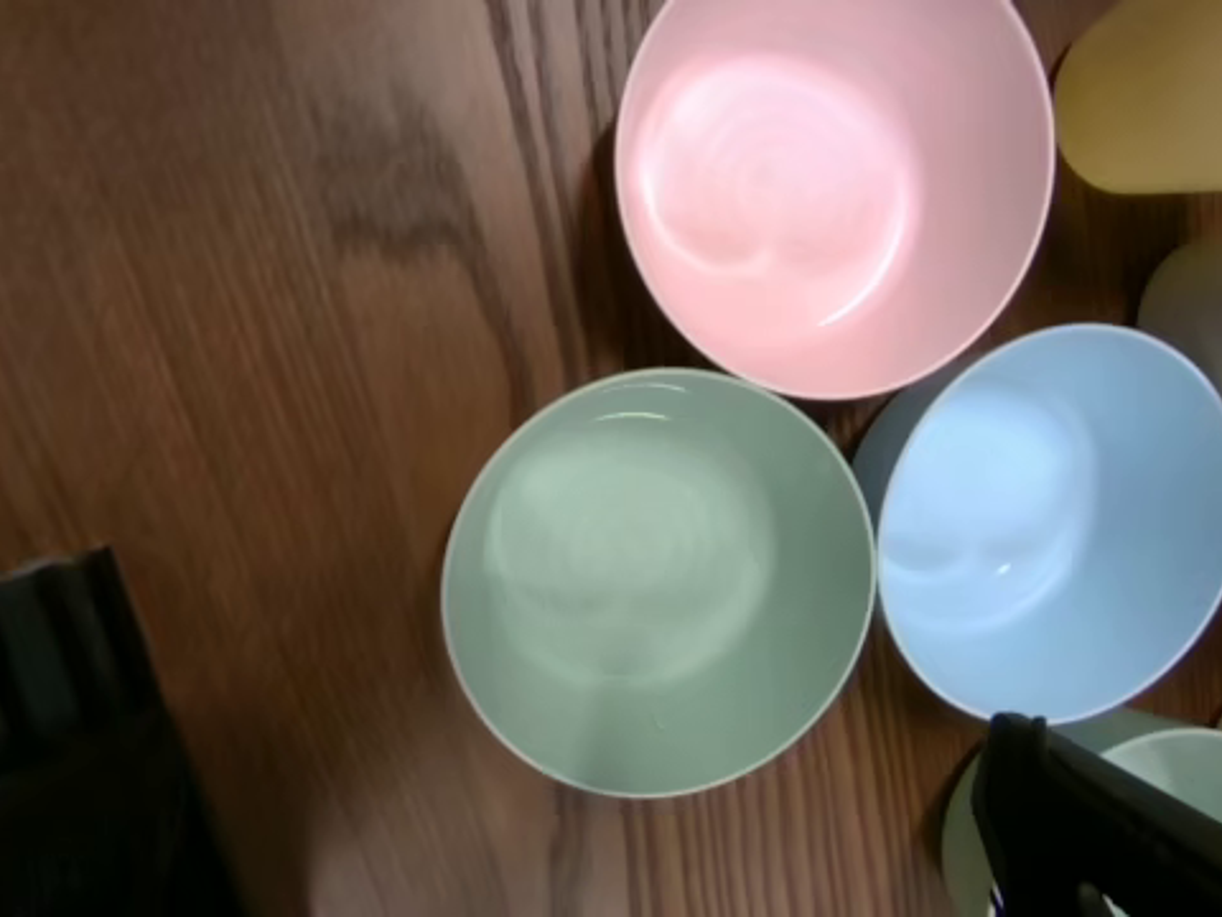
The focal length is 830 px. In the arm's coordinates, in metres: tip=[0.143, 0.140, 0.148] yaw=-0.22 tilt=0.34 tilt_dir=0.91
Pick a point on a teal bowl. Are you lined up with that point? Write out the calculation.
Teal bowl: at (660, 582)
Going straight down, the gripper lands at: (503, 494)
Gap right in the picture ≈ 0.051 m
Gap up in the picture ≈ -0.031 m
Picture right, in the arm's axes = (cos(yaw), sin(yaw)) = (cos(-0.22), sin(-0.22)) = (0.976, -0.218)
Picture up, in the arm's axes = (-sin(yaw), cos(yaw)) = (0.218, 0.976)
Move = gap right × picture right + gap up × picture up = 0.051 × (0.976, -0.218) + (-0.031) × (0.218, 0.976) = (0.043, -0.041) m
Target = tip + move = (0.143, 0.140) + (0.043, -0.041) = (0.186, 0.099) m
Length of the move = √(0.043² + (-0.041)²) = 0.059 m
Lined up (within 0.02 m)? 0.059 ≥ 0.02, so no
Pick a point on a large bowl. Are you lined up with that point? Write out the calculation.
Large bowl: at (833, 123)
Going straight down, the gripper lands at: (503, 494)
Gap right in the picture ≈ 0.103 m
Gap up in the picture ≈ 0.114 m
Picture right, in the arm's axes = (cos(yaw), sin(yaw)) = (cos(-0.22), sin(-0.22)) = (0.976, -0.218)
Picture up, in the arm's axes = (-sin(yaw), cos(yaw)) = (0.218, 0.976)
Move = gap right × picture right + gap up × picture up = 0.103 × (0.976, -0.218) + 0.114 × (0.218, 0.976) = (0.125, 0.089) m
Target = tip + move = (0.143, 0.140) + (0.125, 0.089) = (0.268, 0.229) m
Length of the move = √(0.125² + 0.089²) = 0.153 m
Lined up (within 0.02 m)? 0.153 ≥ 0.02, so no
